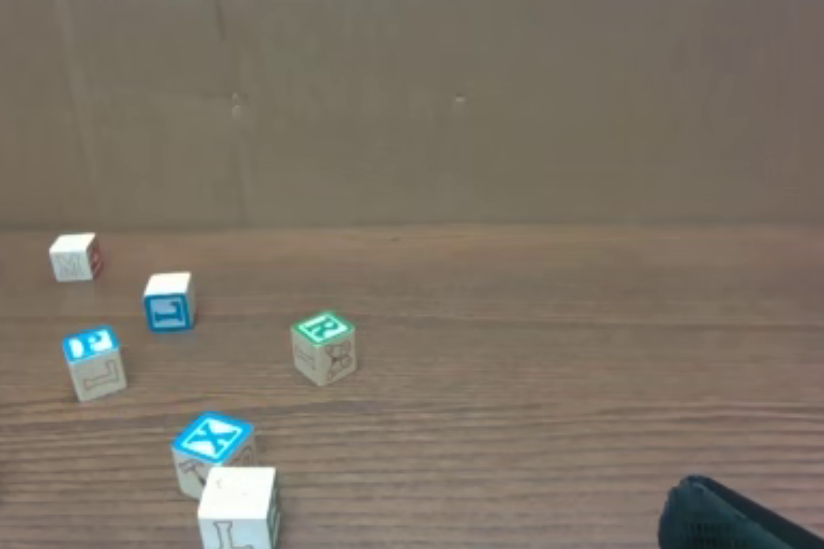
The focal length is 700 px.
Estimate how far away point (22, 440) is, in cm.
39.5
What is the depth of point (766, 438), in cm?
35.7
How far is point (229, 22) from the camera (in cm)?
57.7
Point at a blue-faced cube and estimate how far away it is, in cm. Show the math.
Location: (214, 442)
Opposite edges: (177, 470), (250, 425)
Size in pixels = sqrt((250 - 177)**2 + (470 - 425)**2) = 86 px
True size ~ 4.1 cm
Depth = focal length * true size / size in pixels = 700 * 4.1 / 86 = 33.4 cm
